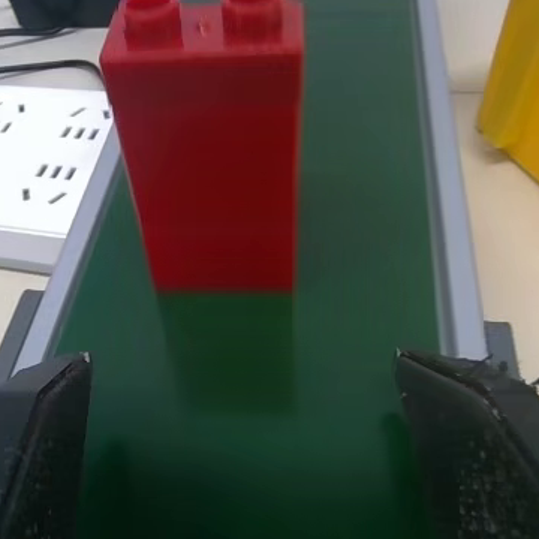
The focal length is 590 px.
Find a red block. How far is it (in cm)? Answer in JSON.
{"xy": [204, 78], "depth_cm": 9.7}
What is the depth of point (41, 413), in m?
0.074
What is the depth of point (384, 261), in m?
0.133
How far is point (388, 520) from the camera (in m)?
0.097
